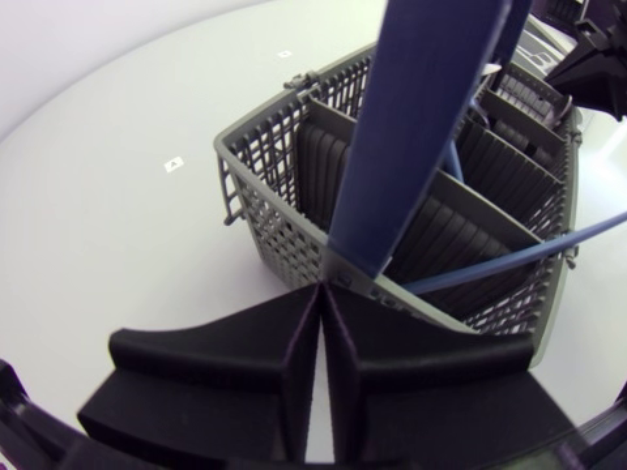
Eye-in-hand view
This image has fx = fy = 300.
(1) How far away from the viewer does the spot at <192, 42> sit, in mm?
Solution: around 393 mm
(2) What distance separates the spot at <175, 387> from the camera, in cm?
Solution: around 4.0 cm
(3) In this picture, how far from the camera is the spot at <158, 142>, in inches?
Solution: around 10.8 in
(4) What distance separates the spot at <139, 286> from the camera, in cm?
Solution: around 20.1 cm
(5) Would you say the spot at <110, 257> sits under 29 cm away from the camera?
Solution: yes
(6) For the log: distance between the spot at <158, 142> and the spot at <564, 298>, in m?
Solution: around 0.434 m
